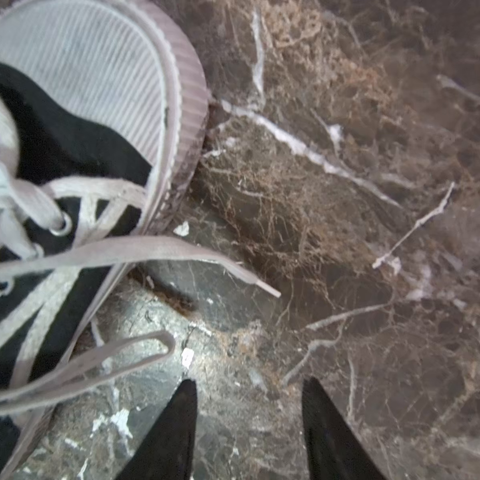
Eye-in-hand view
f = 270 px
left or right from the gripper to the sneaker seen at (43,185)	Left.
fingertip approach offset of the sneaker seen at (43,185)	3.4cm.
Vertical end effector aim correction toward the sneaker seen at (43,185) (wrist cam)	Up.
